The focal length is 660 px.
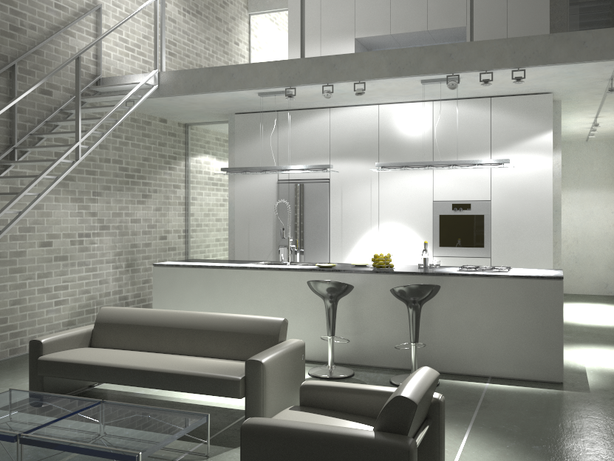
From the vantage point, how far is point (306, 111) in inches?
350

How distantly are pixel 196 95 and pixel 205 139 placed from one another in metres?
2.28

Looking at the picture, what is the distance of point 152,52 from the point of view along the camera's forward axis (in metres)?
9.42

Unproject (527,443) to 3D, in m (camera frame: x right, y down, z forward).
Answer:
(1.48, 1.43, 4.48)

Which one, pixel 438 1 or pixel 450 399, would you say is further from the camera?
pixel 438 1

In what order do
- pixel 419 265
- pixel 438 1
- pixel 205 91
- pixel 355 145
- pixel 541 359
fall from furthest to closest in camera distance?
pixel 438 1
pixel 355 145
pixel 205 91
pixel 419 265
pixel 541 359

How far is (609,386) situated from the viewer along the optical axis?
601 centimetres

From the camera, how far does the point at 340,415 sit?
3.71 metres

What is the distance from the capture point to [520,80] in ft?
21.3

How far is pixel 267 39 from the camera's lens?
12.3 metres

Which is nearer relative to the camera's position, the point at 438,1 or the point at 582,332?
the point at 582,332

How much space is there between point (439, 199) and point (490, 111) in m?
1.24

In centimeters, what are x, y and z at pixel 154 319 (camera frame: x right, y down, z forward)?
(-131, 76, 560)

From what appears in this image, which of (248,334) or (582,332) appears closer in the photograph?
(248,334)

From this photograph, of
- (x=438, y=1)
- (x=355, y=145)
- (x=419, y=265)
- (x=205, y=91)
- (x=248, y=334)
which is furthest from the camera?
(x=438, y=1)

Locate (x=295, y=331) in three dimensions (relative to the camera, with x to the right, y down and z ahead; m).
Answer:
(-0.12, 1.07, 6.96)

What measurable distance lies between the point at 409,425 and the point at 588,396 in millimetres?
3303

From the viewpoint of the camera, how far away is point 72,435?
3.78m

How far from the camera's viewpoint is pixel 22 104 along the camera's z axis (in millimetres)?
7097

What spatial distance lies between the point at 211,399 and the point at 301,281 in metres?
1.84

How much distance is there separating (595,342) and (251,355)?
4.88m

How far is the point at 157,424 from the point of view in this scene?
399 cm

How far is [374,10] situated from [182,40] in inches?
125
